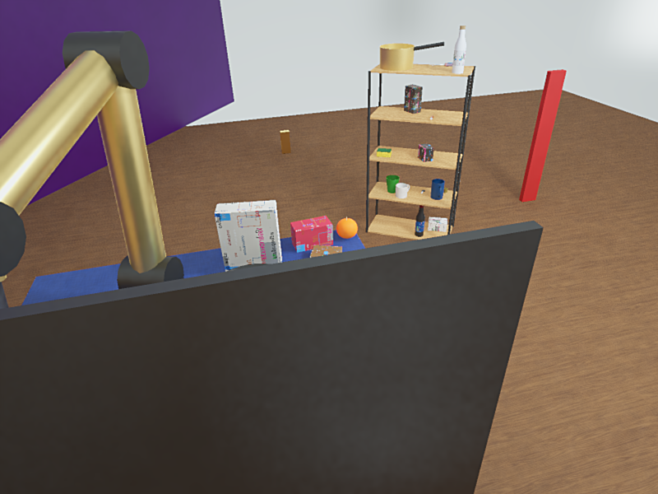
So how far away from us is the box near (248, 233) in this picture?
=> ~1.22 m
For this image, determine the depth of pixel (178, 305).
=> ~0.50 m
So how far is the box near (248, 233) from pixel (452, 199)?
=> ~1.86 m
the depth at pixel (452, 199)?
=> ~2.77 m
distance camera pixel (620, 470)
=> ~1.64 m
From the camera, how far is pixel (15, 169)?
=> ~0.68 m
